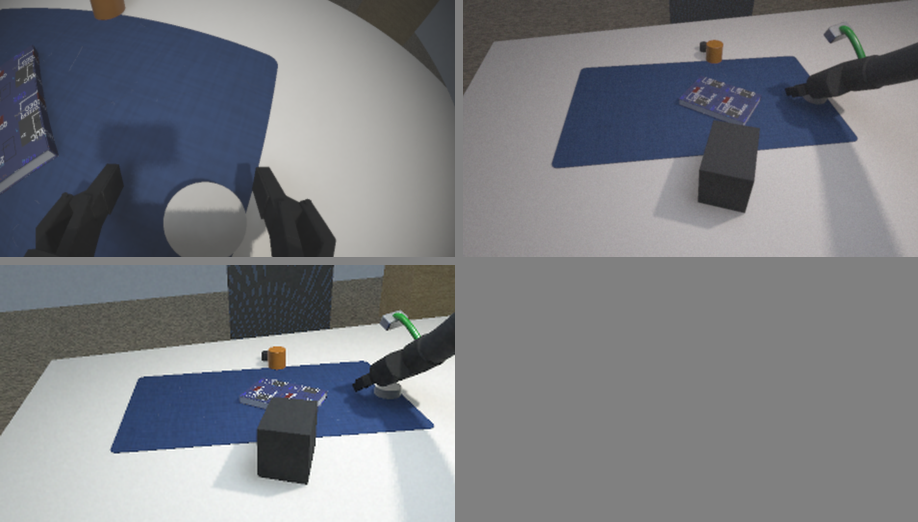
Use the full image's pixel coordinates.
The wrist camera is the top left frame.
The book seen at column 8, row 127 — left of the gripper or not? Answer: yes
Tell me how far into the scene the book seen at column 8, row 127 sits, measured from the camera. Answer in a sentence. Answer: It's about 14.8 centimetres away.
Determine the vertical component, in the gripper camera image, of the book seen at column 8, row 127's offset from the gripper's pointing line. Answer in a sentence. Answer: It's 3.5 centimetres up.
